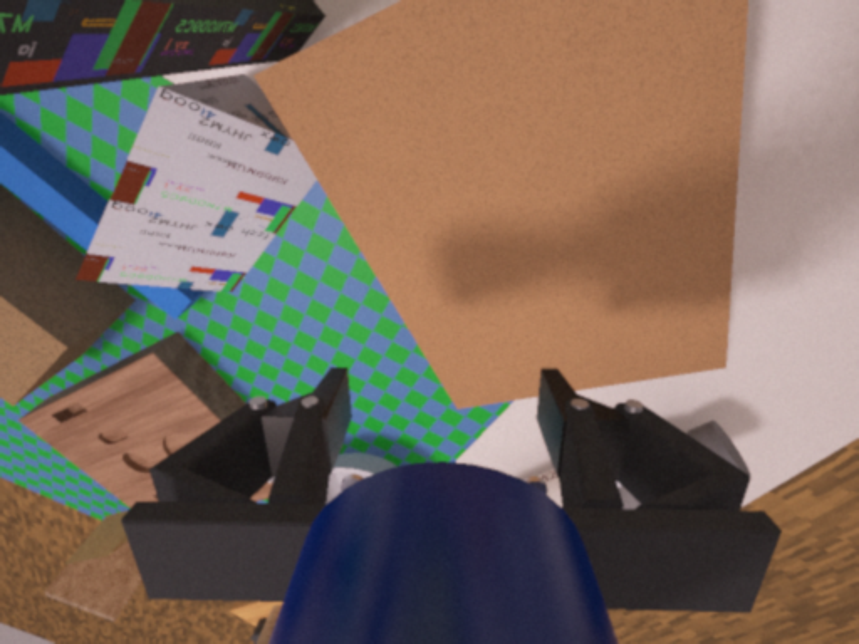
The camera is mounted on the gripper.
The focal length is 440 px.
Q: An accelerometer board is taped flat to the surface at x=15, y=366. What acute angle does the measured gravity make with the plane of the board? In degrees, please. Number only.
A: 90
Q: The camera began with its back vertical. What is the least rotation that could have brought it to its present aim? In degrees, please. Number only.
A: 55
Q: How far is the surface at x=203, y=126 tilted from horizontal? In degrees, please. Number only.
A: 48
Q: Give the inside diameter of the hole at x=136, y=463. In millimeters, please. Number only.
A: 23
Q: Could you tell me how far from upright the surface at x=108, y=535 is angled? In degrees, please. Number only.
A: 0
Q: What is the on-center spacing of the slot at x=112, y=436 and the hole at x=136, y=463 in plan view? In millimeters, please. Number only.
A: 28
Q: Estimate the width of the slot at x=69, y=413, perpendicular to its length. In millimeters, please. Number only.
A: 9
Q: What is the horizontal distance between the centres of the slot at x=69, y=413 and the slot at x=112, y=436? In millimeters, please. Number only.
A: 32
